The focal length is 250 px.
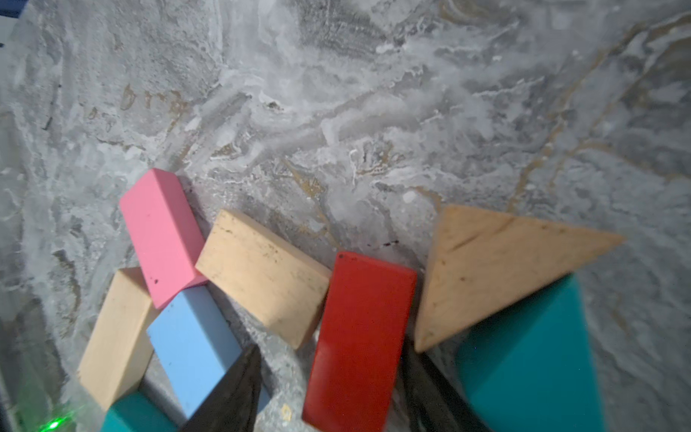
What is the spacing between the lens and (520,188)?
0.293ft

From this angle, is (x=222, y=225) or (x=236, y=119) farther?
(x=236, y=119)

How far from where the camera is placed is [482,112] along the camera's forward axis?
0.094 metres

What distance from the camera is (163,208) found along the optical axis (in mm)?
109

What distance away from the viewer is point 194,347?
99 mm

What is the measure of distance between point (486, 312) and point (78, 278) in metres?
0.208

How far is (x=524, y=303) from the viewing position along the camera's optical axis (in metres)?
0.072

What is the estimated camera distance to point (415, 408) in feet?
0.266

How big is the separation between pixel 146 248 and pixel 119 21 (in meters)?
0.141

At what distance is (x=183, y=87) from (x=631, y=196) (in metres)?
0.190

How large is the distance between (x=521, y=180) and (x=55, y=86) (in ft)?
0.898

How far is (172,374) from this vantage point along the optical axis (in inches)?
4.00

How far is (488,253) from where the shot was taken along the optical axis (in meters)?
0.068

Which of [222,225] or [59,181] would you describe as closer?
[222,225]

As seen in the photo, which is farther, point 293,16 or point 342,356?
point 293,16

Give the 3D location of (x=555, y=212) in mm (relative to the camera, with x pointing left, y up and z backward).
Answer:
(-69, 1, -86)

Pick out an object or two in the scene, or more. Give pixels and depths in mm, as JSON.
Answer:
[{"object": "wooden rectangle", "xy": [263, 275], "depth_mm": 93}, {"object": "red block", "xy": [359, 345], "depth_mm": 79}, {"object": "wooden triangle", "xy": [491, 263], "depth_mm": 67}]

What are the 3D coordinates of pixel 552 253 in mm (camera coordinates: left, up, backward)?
(-50, -8, -64)
